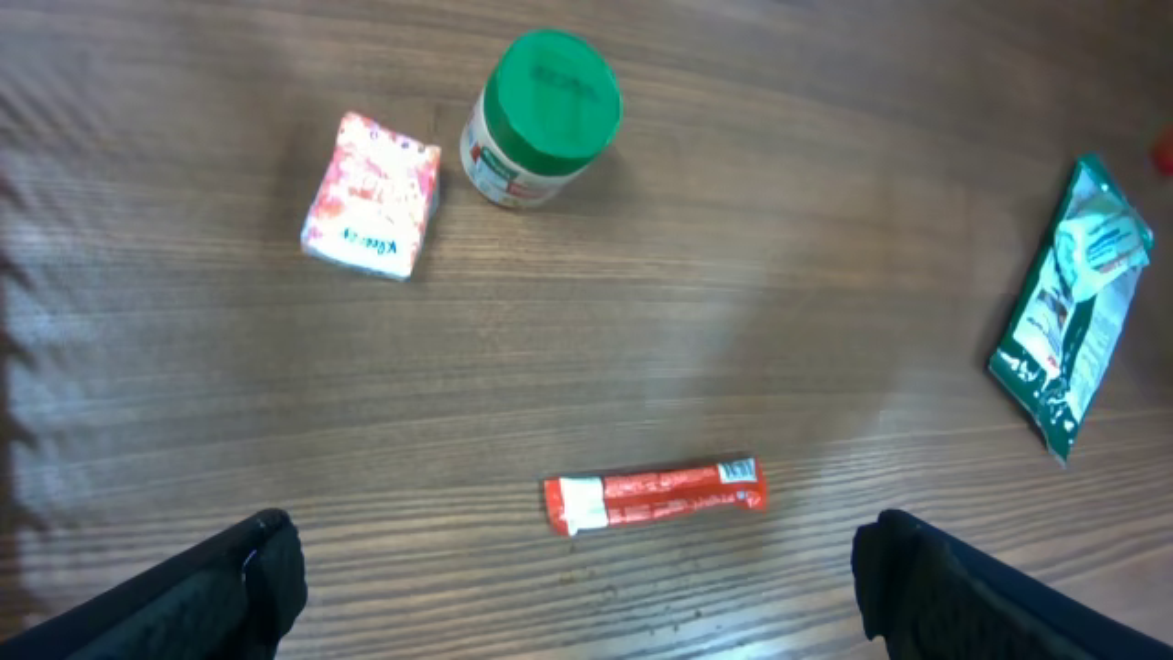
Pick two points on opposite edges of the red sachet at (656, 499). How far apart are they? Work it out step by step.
Actual size ≈ 2.7 cm
Opposite edges: (653, 471), (659, 517)
Size in pixels = √((659 - 653)² + (517 - 471)²) = 46 px
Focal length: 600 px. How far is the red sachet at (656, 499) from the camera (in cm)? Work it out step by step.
Distance = focal length · actual size / size in pixels = 600 · 2.7 / 46 = 35.2 cm
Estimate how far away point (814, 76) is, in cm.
48.0
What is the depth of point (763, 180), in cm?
44.5
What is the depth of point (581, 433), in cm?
36.1
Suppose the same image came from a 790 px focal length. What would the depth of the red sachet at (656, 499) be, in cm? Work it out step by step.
Distance = focal length · actual size / size in pixels = 790 · 2.7 / 46 = 46.4 cm
